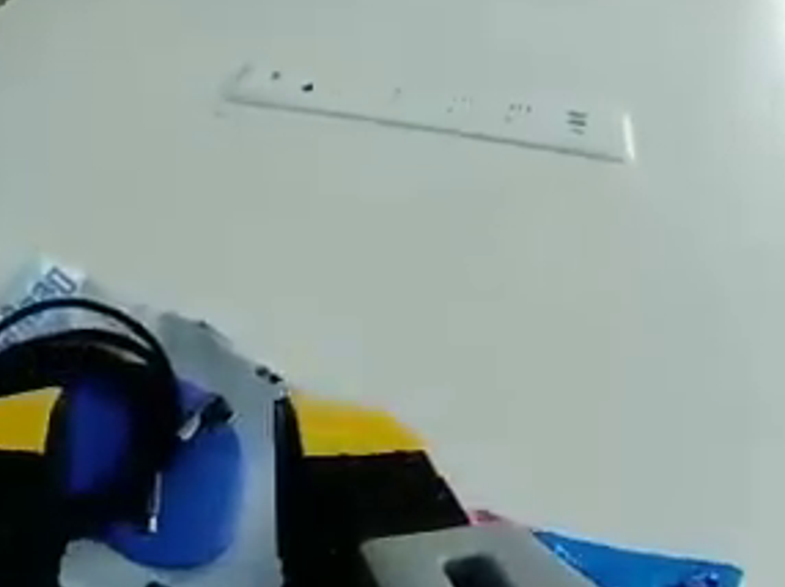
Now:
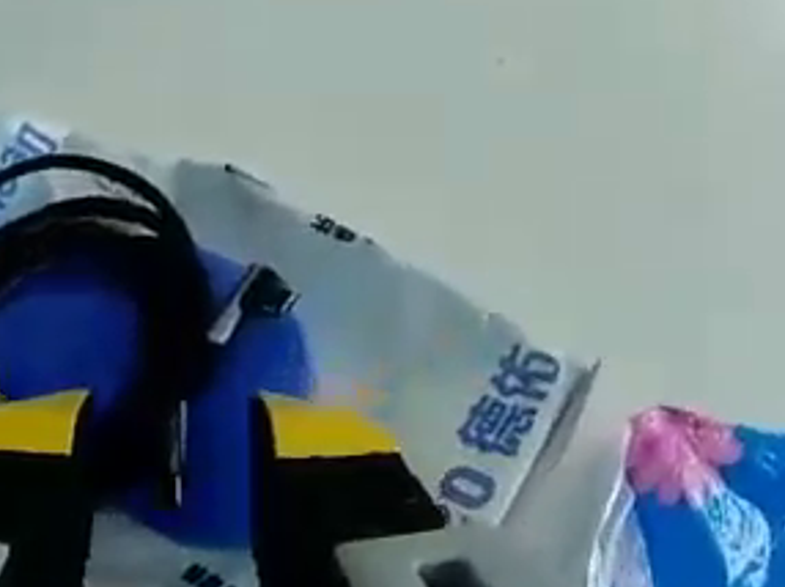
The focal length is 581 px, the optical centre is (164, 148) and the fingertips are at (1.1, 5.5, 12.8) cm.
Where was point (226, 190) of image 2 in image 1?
[199, 340]
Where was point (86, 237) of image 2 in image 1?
[92, 356]
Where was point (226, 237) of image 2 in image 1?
[196, 372]
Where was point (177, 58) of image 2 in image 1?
[170, 225]
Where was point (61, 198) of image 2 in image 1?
[76, 327]
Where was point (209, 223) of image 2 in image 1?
[186, 362]
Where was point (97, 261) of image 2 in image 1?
[104, 377]
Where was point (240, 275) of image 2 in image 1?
[202, 398]
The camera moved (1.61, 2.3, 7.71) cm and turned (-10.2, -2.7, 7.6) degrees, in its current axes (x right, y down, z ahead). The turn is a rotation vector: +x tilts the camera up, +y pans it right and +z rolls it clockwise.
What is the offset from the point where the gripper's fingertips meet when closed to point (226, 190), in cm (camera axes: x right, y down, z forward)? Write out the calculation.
Match in image 1: (199, 340)
Lens distortion: too large to triangulate
Depth by eye: about 17.7 cm
Right of the camera = (x - centre x) * depth / focal length = (226 - 164) * 17.7 / 581 = 1.9 cm
Down from the camera = (y - centre y) * depth / focal length = (190 - 148) * 17.7 / 581 = 1.3 cm
Offset = (right, down, depth) - fingertips = (1.9, 1.3, 17.7) - (1.1, 5.5, 12.8) = (0.8, -4.2, 4.9) cm
Between the fingers? no
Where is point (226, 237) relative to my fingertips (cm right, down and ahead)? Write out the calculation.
Match in image 1: (196, 372)
Lens distortion: too large to triangulate
Depth by eye: about 17.0 cm
Right of the camera = (x - centre x) * depth / focal length = (226 - 164) * 17.0 / 581 = 1.8 cm
Down from the camera = (y - centre y) * depth / focal length = (237 - 148) * 17.0 / 581 = 2.6 cm
Offset = (right, down, depth) - fingertips = (1.8, 2.6, 17.0) - (1.1, 5.5, 12.8) = (0.7, -2.9, 4.2) cm
Between the fingers? no
